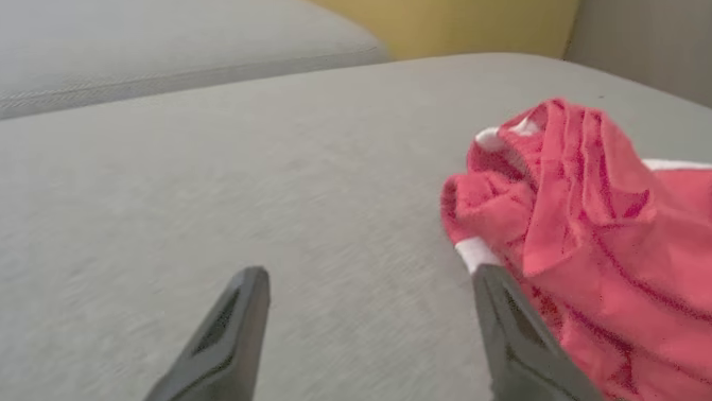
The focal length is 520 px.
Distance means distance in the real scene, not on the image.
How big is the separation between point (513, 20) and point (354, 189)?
593 mm

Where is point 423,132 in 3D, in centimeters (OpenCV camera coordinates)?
(4.1, -4.0, 31.2)

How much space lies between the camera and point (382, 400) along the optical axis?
0.507ft

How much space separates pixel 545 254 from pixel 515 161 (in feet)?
0.178

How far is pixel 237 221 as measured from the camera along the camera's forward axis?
0.218m

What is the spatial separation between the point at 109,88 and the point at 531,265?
0.467 meters

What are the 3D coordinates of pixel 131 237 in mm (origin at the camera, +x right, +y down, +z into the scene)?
(-87, 15, 204)

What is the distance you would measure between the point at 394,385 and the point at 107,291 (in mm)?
103

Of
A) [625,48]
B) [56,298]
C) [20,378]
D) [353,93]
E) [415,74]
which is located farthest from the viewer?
[625,48]

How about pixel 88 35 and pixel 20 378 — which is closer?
pixel 20 378

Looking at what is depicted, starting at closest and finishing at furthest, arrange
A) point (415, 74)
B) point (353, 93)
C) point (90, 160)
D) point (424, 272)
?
1. point (424, 272)
2. point (90, 160)
3. point (353, 93)
4. point (415, 74)

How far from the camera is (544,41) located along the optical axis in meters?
0.795

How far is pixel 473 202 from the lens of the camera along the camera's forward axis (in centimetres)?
20.9

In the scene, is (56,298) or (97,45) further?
(97,45)

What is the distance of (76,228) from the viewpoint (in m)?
0.206

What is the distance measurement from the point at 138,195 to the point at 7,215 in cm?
5.0

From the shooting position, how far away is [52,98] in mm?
491

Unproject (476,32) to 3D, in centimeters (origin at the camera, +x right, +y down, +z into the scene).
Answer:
(16.8, -23.1, 73.3)

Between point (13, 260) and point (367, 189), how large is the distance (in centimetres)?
14.6

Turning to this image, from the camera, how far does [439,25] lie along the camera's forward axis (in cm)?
73.9

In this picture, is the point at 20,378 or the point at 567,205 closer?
the point at 20,378

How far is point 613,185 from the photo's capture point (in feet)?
0.613

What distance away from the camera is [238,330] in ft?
0.276
